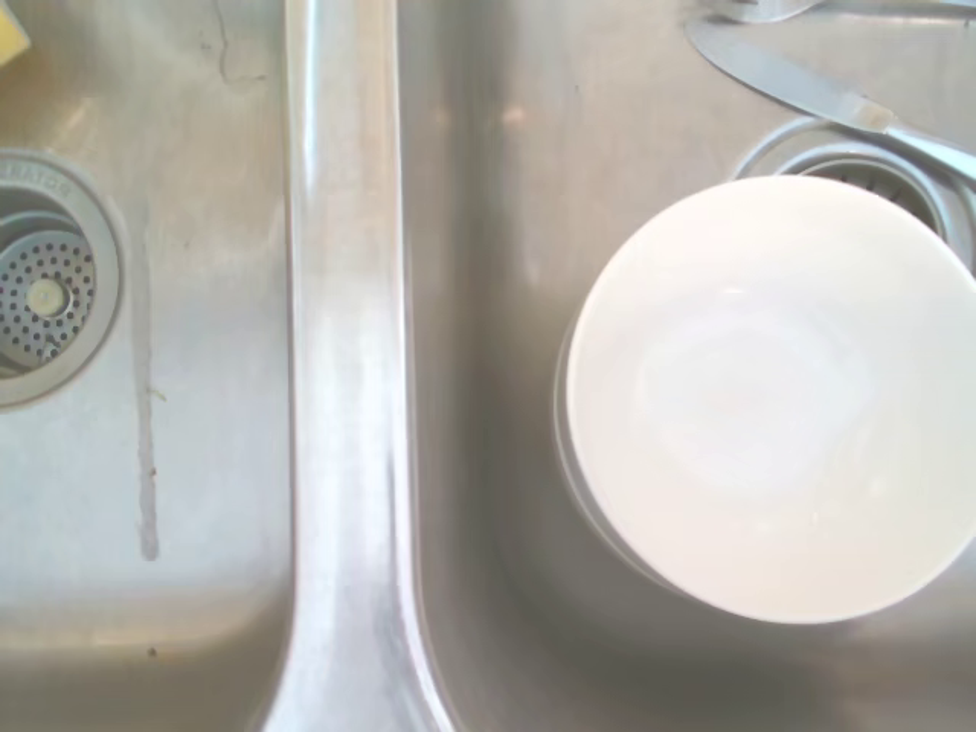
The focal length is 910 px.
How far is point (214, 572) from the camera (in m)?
0.421
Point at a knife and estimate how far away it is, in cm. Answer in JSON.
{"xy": [760, 69], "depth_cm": 42.8}
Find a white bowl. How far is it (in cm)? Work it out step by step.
Pixel: (770, 365)
Edge pixels: (770, 179), (770, 619)
Size in pixels = 619 − 179 = 440 px
True size ≈ 15.0 cm
Depth = focal length × true size ÷ size in pixels = 910 × 15.0 ÷ 440 = 31.0 cm
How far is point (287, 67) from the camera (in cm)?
23.5
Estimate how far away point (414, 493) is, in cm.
22.7
